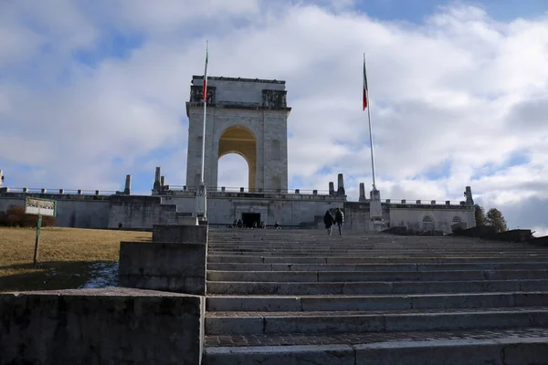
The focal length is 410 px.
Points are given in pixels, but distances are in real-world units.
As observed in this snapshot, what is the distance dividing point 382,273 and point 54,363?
20.9 ft

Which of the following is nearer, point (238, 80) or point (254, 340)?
point (254, 340)

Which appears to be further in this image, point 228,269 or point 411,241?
point 411,241

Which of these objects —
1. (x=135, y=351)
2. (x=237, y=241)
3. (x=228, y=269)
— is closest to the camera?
(x=135, y=351)

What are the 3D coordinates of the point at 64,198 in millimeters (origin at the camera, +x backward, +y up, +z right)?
(-33594, -1322, -17336)

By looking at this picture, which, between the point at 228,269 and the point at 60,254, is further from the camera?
the point at 60,254

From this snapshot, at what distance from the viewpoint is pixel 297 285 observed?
25.0 feet

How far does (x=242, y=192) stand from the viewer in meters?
33.4

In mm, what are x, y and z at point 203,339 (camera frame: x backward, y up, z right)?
(-5125, -1988, -893)

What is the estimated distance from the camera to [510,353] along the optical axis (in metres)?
5.09

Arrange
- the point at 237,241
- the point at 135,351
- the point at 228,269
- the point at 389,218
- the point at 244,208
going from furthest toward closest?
1. the point at 389,218
2. the point at 244,208
3. the point at 237,241
4. the point at 228,269
5. the point at 135,351

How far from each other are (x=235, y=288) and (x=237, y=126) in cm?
3345

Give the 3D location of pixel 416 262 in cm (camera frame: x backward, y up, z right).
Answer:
(-1019, -200, 359)

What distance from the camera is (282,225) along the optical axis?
3272 cm

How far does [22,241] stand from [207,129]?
86.3 feet

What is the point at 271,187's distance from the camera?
3850 cm

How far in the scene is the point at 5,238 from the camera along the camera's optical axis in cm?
1443

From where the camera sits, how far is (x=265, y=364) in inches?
184

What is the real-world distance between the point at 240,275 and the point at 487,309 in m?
4.52

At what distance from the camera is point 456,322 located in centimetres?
629

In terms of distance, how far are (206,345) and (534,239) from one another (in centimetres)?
1474

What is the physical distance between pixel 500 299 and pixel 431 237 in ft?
36.3

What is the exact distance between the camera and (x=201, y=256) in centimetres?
709
